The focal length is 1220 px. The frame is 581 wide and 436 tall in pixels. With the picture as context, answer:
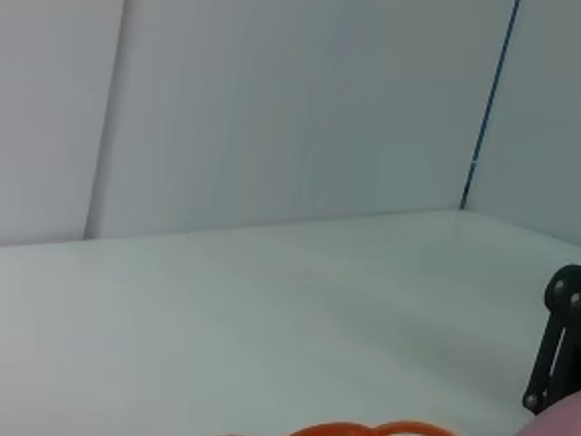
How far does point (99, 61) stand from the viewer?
58.2 cm

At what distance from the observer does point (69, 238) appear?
606mm

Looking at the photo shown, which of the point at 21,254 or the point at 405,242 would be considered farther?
the point at 405,242

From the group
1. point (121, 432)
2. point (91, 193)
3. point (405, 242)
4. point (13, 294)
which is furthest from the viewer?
point (405, 242)

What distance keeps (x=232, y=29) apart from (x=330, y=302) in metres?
0.15

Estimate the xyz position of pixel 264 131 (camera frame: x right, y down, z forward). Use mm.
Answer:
(-14, -48, 691)

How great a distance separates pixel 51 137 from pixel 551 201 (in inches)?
16.43

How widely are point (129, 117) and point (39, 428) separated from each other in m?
0.24

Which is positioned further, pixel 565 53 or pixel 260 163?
pixel 565 53

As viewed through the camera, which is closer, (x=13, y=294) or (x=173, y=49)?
(x=13, y=294)

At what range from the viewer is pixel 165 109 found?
0.62 metres

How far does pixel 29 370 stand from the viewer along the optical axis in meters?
0.45

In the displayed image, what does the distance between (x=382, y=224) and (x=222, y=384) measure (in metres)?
0.34

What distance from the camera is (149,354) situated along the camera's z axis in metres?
0.48

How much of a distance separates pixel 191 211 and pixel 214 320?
5.41 inches

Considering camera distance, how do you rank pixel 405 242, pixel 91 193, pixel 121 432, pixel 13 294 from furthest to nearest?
pixel 405 242, pixel 91 193, pixel 13 294, pixel 121 432

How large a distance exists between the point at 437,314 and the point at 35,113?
220 millimetres

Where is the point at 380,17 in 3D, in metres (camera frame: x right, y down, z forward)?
(0.054, -0.120, 0.739)

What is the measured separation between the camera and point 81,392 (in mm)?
435

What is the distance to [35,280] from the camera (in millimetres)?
543

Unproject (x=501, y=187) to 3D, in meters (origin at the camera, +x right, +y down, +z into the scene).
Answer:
(0.154, -0.022, 0.888)

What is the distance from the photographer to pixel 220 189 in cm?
67.9

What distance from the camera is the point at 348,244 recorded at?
0.73 meters
